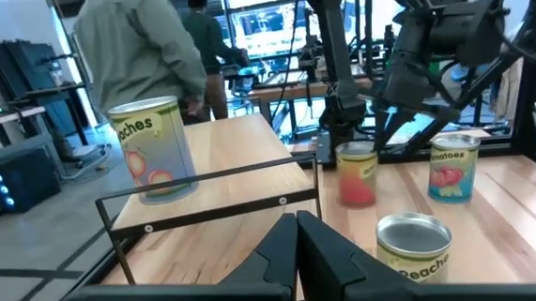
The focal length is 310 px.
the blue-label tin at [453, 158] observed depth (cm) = 47
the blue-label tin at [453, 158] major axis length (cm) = 11
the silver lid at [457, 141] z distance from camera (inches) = 19
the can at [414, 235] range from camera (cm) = 29
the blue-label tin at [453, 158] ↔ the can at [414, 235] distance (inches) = 9
